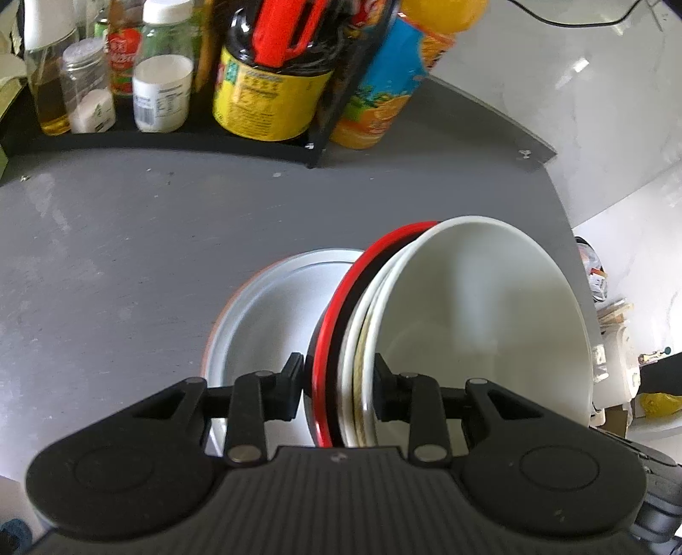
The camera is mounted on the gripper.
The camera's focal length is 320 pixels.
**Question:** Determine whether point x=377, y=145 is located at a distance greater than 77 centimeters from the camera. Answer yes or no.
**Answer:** No

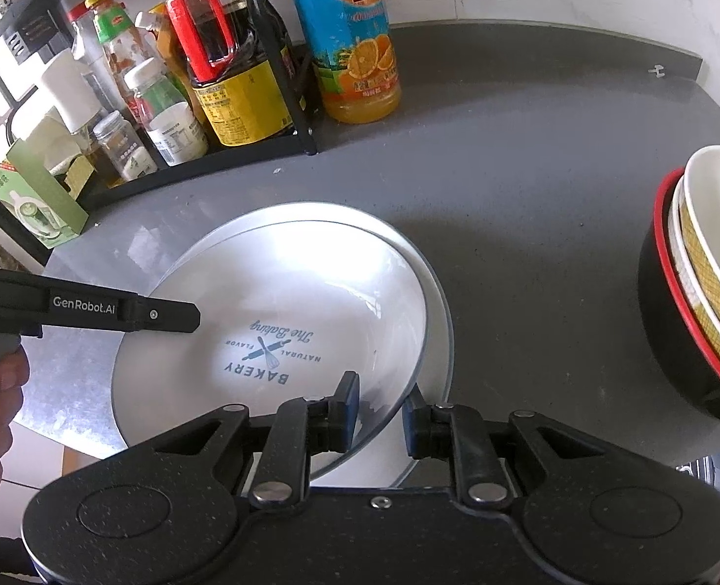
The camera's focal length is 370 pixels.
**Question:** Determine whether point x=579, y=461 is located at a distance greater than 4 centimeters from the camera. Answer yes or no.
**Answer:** Yes

